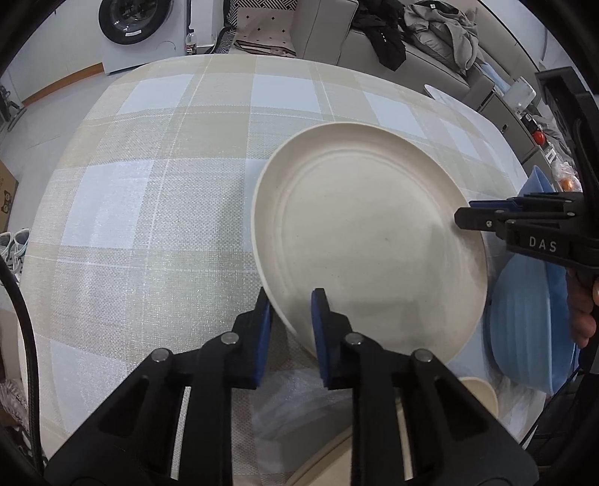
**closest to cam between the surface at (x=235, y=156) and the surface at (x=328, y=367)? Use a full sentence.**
Out of the surface at (x=235, y=156) and the surface at (x=328, y=367), closest to the camera is the surface at (x=328, y=367).

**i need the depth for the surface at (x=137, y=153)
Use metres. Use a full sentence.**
In camera coordinates, the surface at (x=137, y=153) has a depth of 0.180 metres.

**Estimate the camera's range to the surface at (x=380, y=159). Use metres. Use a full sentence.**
The surface at (x=380, y=159) sits 0.223 metres from the camera.

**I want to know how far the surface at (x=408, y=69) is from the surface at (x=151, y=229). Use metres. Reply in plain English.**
Straight-line distance, the surface at (x=408, y=69) to the surface at (x=151, y=229): 1.903 metres.

